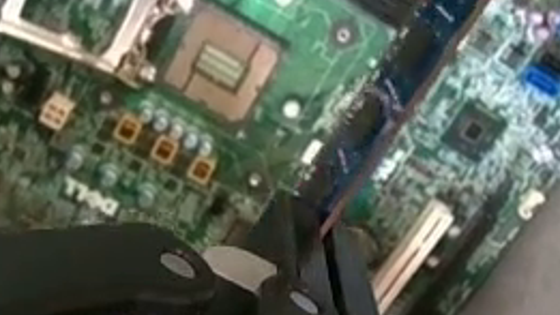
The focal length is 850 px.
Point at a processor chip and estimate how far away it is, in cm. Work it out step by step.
Position in the image: (222, 65)
Edges: (181, 41), (262, 86)
Size in the image = √((262 - 181)² + (86 - 41)²) = 93 px
Actual size ≈ 3.9 cm
Distance from the camera = focal length · actual size / size in the image = 850 · 3.9 / 93 = 35.6 cm
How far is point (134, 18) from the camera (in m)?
0.349
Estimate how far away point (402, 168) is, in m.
0.384
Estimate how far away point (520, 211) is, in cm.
39.0
